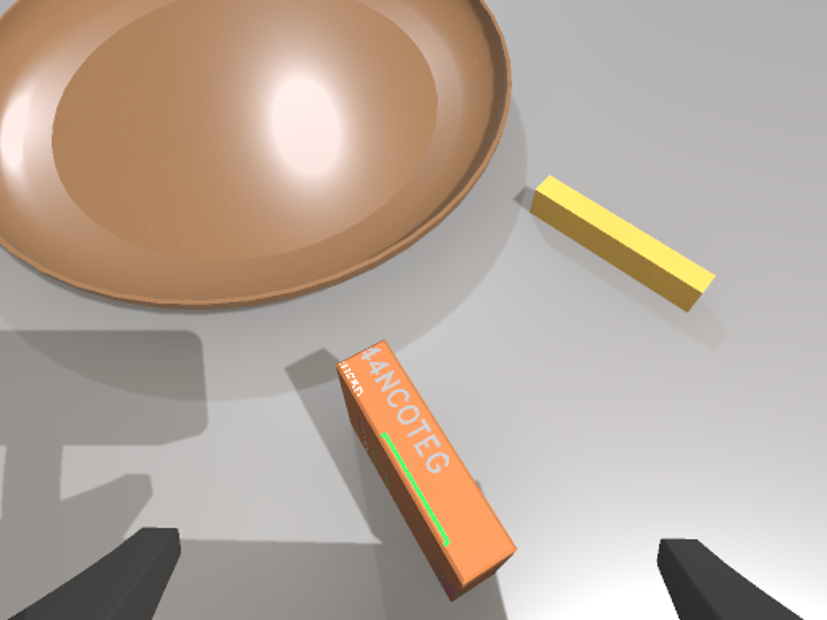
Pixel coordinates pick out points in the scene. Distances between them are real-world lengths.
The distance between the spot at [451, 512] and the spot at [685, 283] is 4.8in.
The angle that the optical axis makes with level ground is 61°.
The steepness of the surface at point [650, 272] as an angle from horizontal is 89°.
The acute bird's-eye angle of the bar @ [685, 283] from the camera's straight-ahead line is 50°.
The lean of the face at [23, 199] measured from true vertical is 69°.
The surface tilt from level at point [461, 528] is 0°.
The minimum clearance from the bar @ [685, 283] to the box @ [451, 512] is 3.7in.
